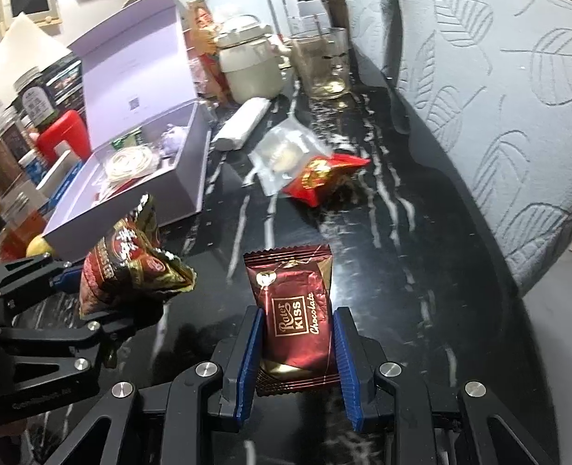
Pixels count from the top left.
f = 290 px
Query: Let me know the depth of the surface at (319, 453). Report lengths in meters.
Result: about 0.122 m
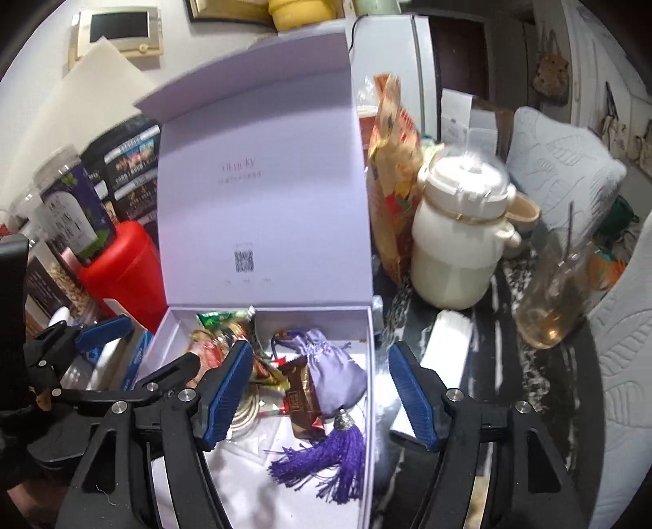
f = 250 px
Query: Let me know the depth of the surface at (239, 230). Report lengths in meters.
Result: about 0.215 m
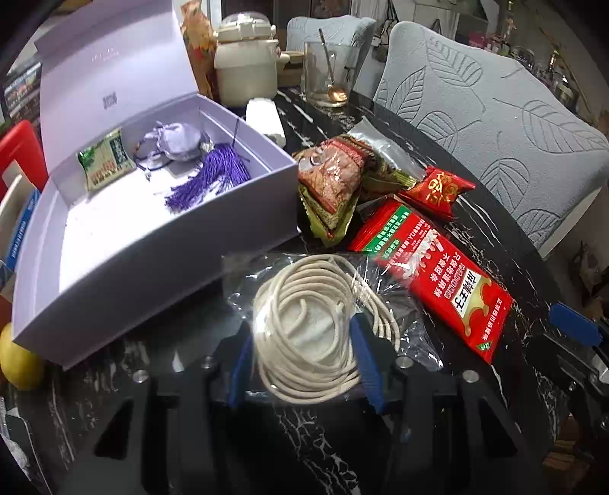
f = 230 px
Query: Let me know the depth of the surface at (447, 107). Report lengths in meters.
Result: about 0.276 m
